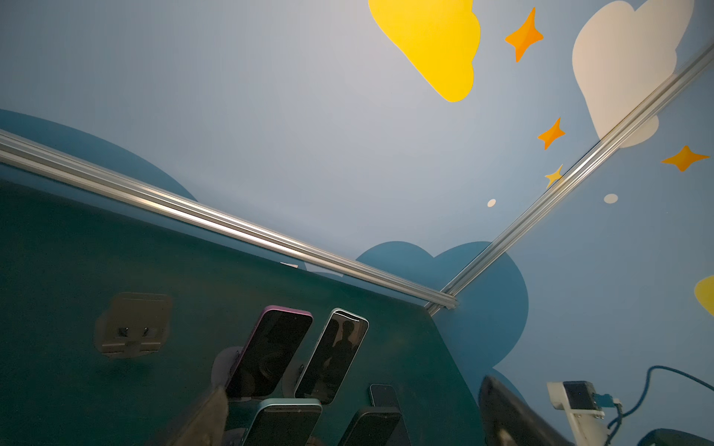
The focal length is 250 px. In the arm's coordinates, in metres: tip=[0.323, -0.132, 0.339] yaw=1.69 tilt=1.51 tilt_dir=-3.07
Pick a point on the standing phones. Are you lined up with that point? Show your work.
Standing phones: pixel (271, 355)
Going straight down, the gripper lands: below the image
Gap right in the image ≈ 0.024 m
Gap up in the image ≈ 0.161 m
Image right, in the arm's axes = (cos(yaw), sin(yaw)) = (cos(1.69), sin(1.69)) = (-0.119, 0.993)
Image up, in the arm's axes = (-sin(yaw), cos(yaw)) = (-0.993, -0.119)
Move = gap right · image right + gap up · image up = 0.024 · (-0.119, 0.993) + 0.161 · (-0.993, -0.119) = (-0.163, 0.005) m
Target = tip + move = (0.323, -0.132) + (-0.163, 0.005) = (0.160, -0.127) m
Distance to move = √((-0.163)² + 0.005²) = 0.163 m
Lined up (within 0.02 m)? 0.163 ≥ 0.02, so no
